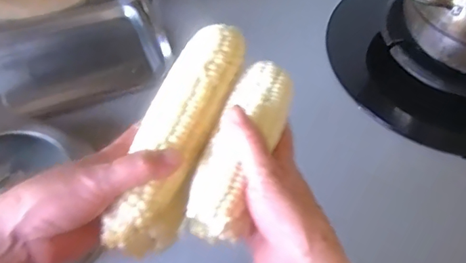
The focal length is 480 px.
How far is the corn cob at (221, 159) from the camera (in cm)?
35.5
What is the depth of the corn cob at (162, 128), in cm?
35.2
